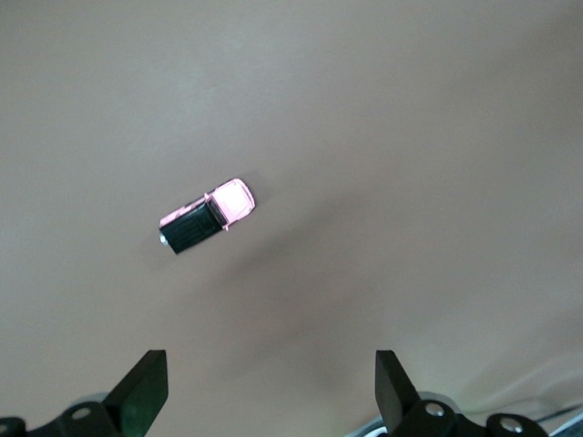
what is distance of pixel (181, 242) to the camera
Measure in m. Roughly 0.46 m
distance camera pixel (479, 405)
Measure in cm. Roughly 65 cm
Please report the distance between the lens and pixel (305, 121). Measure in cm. Roughly 48 cm
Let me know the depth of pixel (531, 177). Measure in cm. Roughly 55 cm
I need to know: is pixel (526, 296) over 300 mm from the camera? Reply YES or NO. YES
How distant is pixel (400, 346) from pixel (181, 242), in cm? Roughly 40 cm
